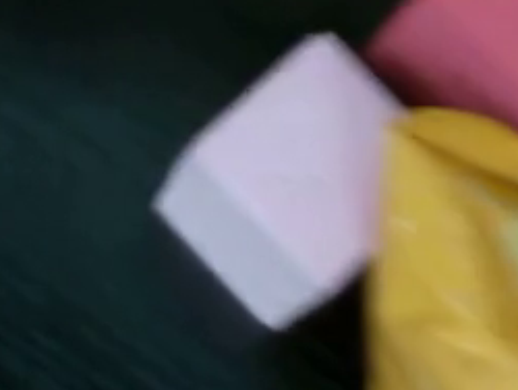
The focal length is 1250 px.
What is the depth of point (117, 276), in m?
0.256
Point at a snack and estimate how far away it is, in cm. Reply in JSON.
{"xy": [502, 355], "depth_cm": 21.9}
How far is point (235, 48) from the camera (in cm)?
27.3
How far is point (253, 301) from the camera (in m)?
0.252
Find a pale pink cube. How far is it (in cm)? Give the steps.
Location: (282, 181)
Edges: (209, 267), (392, 98)
Size in the image = √((392 - 209)² + (267 - 98)²) = 249 px
Real size ≈ 4.8 cm
Depth = focal length · real size / size in the image = 1250 · 4.8 / 249 = 24.1 cm
